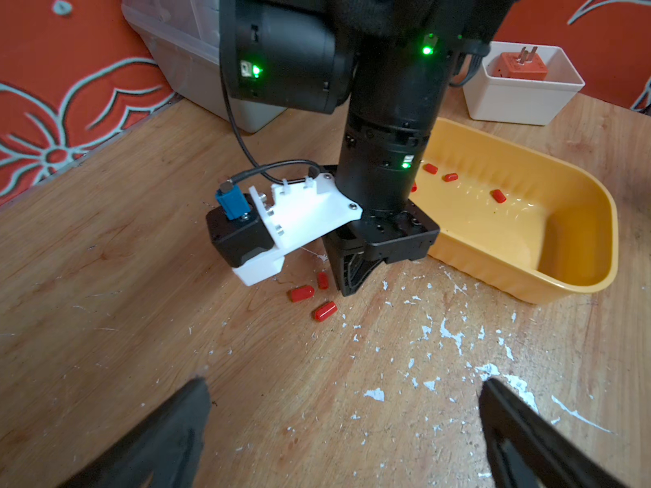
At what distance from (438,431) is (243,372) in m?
0.181

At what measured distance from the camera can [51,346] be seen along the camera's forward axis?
27.6 centimetres

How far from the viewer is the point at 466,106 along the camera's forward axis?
462 mm

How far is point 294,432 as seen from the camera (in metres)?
0.238

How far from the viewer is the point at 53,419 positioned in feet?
0.810

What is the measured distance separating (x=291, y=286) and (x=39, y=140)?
0.389 metres

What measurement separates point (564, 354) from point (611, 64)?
1.937 ft

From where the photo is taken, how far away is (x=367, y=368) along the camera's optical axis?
26.1cm

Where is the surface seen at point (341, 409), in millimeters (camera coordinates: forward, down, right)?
(246, 137, 15)

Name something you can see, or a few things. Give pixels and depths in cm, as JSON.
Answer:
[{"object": "box wall", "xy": [571, 291], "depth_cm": 23.7}]

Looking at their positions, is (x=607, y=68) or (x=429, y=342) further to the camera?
(x=607, y=68)

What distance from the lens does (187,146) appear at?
41.2cm

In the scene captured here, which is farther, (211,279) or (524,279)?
(211,279)

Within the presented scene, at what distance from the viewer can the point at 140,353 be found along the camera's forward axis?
271 mm

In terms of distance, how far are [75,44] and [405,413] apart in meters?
0.560

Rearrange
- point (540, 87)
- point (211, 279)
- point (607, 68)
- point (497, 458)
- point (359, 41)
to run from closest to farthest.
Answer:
point (497, 458) < point (359, 41) < point (211, 279) < point (540, 87) < point (607, 68)

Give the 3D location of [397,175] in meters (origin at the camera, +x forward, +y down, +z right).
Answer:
(0.179, -0.043, 0.049)

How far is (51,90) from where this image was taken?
36.5cm
